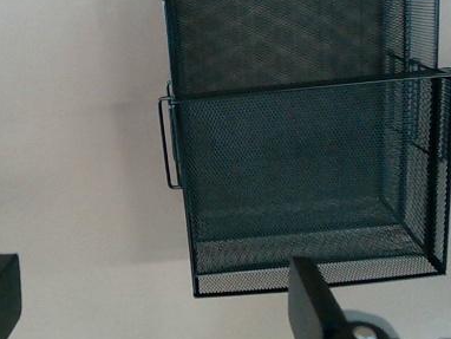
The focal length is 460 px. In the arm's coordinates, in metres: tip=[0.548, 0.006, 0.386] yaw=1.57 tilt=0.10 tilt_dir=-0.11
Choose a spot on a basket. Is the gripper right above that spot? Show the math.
Basket: at (272, 148)
Going straight down, the gripper lands at: (177, 111)
Gap right in the image ~ 0.111 m
Gap up in the image ~ -0.082 m
Image right, in the arm's axes = (cos(yaw), sin(yaw)) = (cos(1.57), sin(1.57)) = (0.001, 1.000)
Image up, in the arm's axes = (-sin(yaw), cos(yaw)) = (-1.000, 0.001)
Move = gap right * image right + gap up * image up = 0.111 * (0.001, 1.000) + (-0.082) * (-1.000, 0.001) = (0.082, 0.111) m
New position = tip + move = (0.548, 0.006) + (0.082, 0.111) = (0.630, 0.117) m
Length of the move = sqrt(0.082**2 + 0.111**2) = 0.138 m
Lined up (within 0.02 m)? 0.138 >= 0.02, so no
